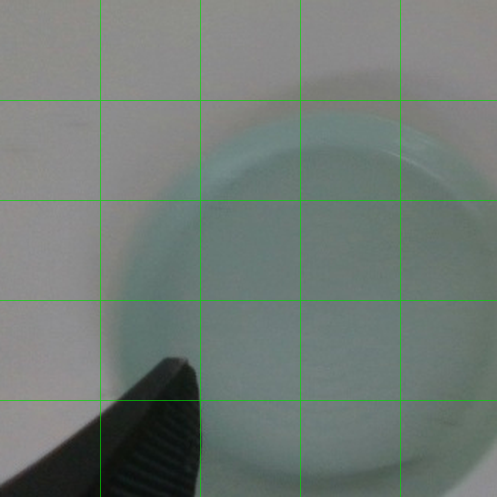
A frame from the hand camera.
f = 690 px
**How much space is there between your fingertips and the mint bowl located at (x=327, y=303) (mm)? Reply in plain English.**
198 mm away.

